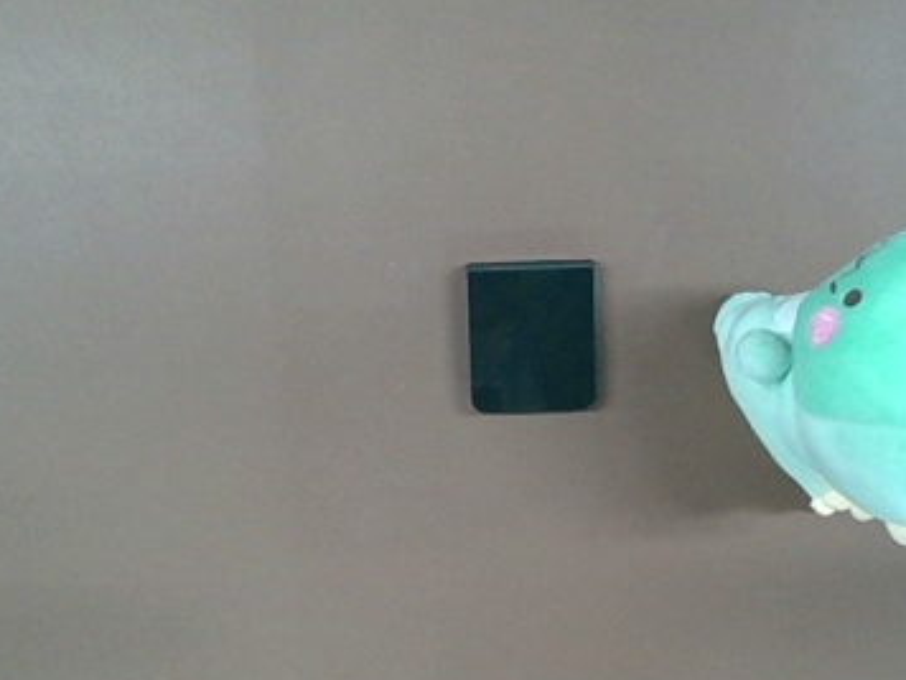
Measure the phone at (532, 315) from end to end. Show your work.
Physical size: about 8.5 cm
Opposite edges: (530, 263), (536, 413)
Size in pixels = sqrt((536 - 530)^2 + (413 - 263)^2) = 150 px
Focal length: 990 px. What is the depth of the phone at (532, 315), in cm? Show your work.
Distance from the camera = focal length * physical size / size in pixels = 990 * 8.5 / 150 = 56.1 cm
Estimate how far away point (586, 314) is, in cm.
55.2
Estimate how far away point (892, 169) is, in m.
0.541
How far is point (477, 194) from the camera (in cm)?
55.2
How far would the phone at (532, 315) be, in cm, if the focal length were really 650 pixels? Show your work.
Distance from the camera = focal length * physical size / size in pixels = 650 * 8.5 / 150 = 36.8 cm
